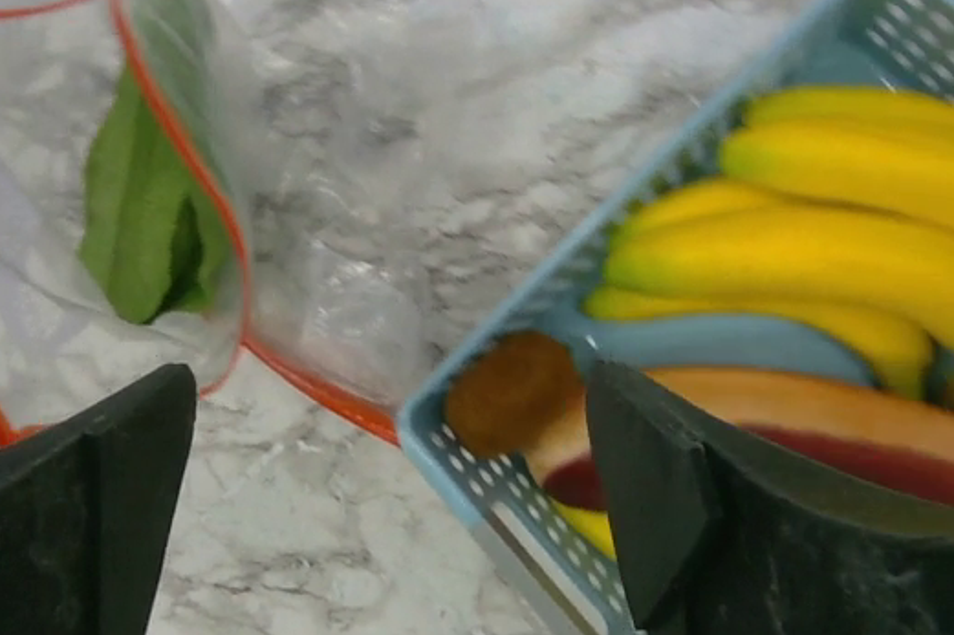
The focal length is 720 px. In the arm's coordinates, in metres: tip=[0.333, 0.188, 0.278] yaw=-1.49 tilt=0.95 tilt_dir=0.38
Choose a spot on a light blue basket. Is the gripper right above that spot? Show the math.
Light blue basket: pixel (905, 19)
Spot straight below the gripper: (585, 323)
Error right in the picture ~ 0.139 m
Error up in the picture ~ 0.126 m
Picture right, in the arm's axes = (cos(yaw), sin(yaw)) = (cos(-1.49), sin(-1.49)) = (0.081, -0.997)
Picture up, in the arm's axes = (-sin(yaw), cos(yaw)) = (0.997, 0.081)
Move = error right * picture right + error up * picture up = 0.139 * (0.081, -0.997) + 0.126 * (0.997, 0.081) = (0.137, -0.128) m
Goal = tip + move = (0.333, 0.188) + (0.137, -0.128) = (0.470, 0.060) m
Distance to move = sqrt(0.137**2 + (-0.128)**2) = 0.187 m
Lined up (within 0.02 m)? 0.187 >= 0.02, so no
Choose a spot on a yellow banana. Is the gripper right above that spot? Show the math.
Yellow banana: pixel (898, 348)
Spot straight below the gripper: (585, 323)
Error right in the picture ~ 0.141 m
Error up in the picture ~ -0.010 m
Picture right, in the arm's axes = (cos(yaw), sin(yaw)) = (cos(-1.49), sin(-1.49)) = (0.081, -0.997)
Picture up, in the arm's axes = (-sin(yaw), cos(yaw)) = (0.997, 0.081)
Move = error right * picture right + error up * picture up = 0.141 * (0.081, -0.997) + (-0.010) * (0.997, 0.081) = (0.001, -0.141) m
Goal = tip + move = (0.333, 0.188) + (0.001, -0.141) = (0.334, 0.047) m
Distance to move = sqrt(0.001**2 + (-0.141)**2) = 0.141 m
Lined up (within 0.02 m)? 0.141 >= 0.02, so no
